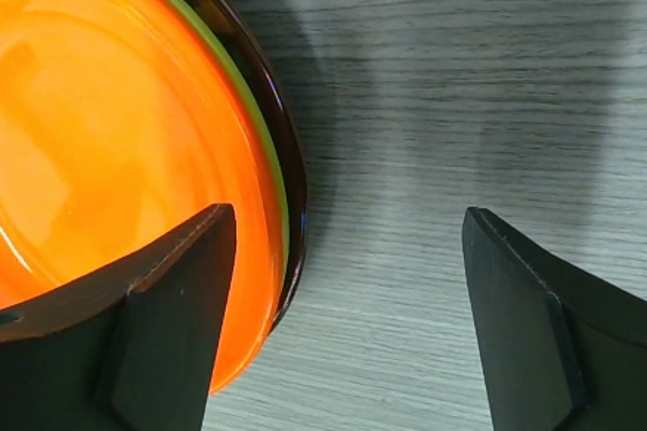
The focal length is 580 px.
The orange plate near (x=61, y=115) sits 4 inches from the gripper's fingertips.
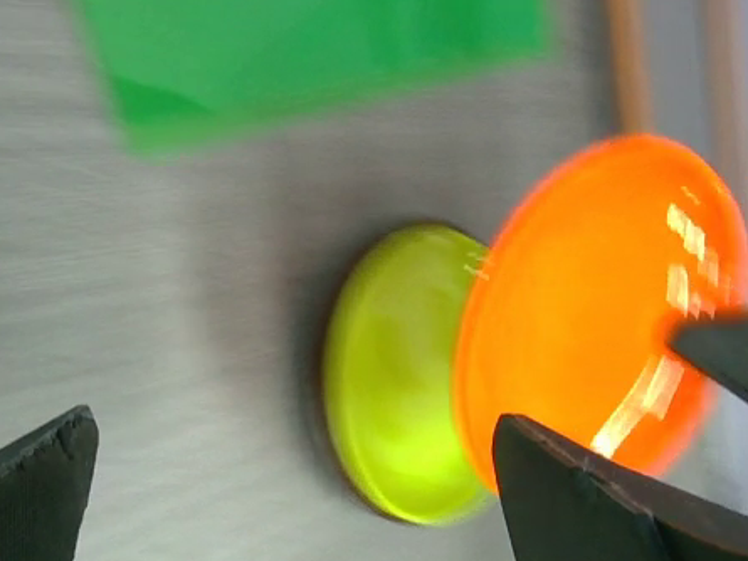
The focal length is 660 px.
The orange plate near (x=626, y=244) sits 7 inches from the gripper's fingertips.
